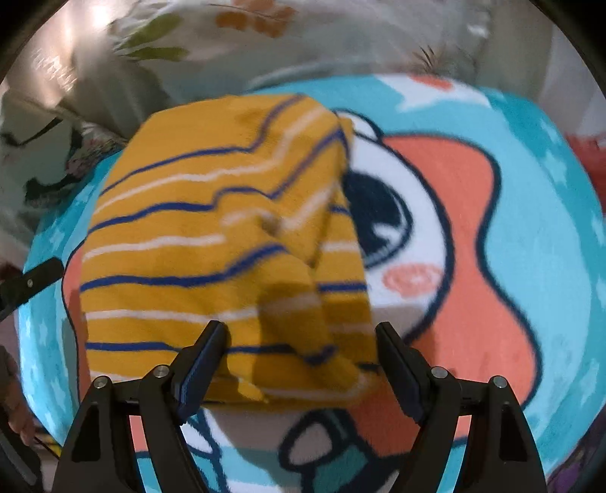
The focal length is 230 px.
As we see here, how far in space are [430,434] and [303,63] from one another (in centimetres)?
31.0

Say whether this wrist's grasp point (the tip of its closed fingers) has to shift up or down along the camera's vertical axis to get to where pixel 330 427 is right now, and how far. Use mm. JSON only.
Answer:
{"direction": "down", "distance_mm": 54}

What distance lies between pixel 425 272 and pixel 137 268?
158 mm

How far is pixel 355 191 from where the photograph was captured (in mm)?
148

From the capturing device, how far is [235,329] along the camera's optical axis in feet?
0.328

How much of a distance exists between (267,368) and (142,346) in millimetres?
71

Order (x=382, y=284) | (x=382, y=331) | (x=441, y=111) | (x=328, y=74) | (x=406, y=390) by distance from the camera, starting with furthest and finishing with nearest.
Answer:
(x=328, y=74), (x=441, y=111), (x=382, y=284), (x=382, y=331), (x=406, y=390)

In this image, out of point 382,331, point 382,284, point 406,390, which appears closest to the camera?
point 406,390

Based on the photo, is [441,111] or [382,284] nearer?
[382,284]

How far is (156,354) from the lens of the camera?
0.328 ft

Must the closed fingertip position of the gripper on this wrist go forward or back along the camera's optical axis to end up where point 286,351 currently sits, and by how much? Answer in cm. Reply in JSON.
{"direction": "back", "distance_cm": 3.4}

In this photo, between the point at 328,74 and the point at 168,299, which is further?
the point at 328,74

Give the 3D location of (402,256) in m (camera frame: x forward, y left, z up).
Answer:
(0.127, -0.060, 0.002)

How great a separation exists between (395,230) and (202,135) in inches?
5.46

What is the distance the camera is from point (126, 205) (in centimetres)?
11.1

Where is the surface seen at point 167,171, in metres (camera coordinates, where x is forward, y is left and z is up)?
(0.116, 0.078, 0.053)

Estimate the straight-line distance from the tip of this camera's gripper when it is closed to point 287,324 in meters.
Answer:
0.043

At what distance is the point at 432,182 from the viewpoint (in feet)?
0.458

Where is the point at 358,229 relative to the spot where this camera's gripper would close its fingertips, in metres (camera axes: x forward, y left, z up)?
(0.009, -0.035, 0.055)

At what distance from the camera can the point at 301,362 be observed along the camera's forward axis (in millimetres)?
94

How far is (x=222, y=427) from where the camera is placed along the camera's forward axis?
0.110 metres

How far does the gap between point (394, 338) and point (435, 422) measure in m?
0.046

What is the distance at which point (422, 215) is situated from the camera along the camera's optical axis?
0.133 meters

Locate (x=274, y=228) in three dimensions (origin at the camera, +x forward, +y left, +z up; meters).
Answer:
(0.101, 0.011, 0.014)

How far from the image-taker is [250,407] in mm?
112

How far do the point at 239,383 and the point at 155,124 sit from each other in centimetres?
22.8
